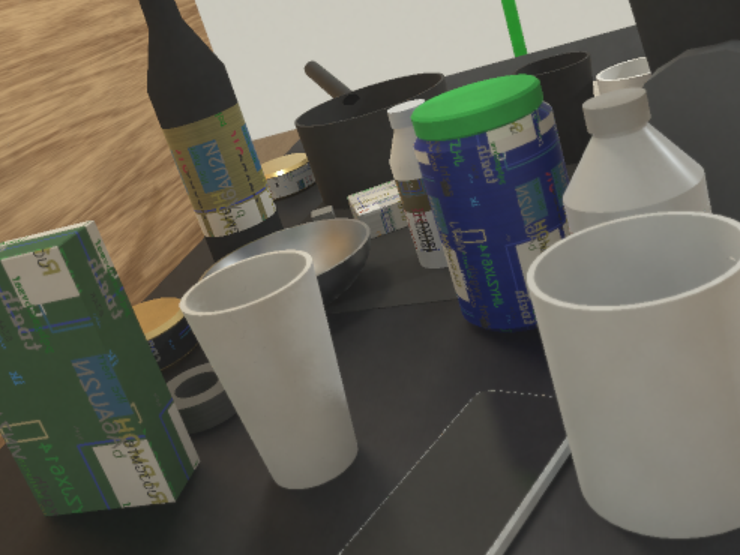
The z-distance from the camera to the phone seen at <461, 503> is 39.2 centimeters.
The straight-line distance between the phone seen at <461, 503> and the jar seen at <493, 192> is 18.9 centimeters.
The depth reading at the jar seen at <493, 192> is 49.7 centimeters.
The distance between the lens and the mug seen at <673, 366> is 31.4 centimeters.
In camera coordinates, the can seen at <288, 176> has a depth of 100.3 centimeters.
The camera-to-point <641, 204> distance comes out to 39.6 centimeters.
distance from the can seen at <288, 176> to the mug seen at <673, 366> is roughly 73.6 centimeters
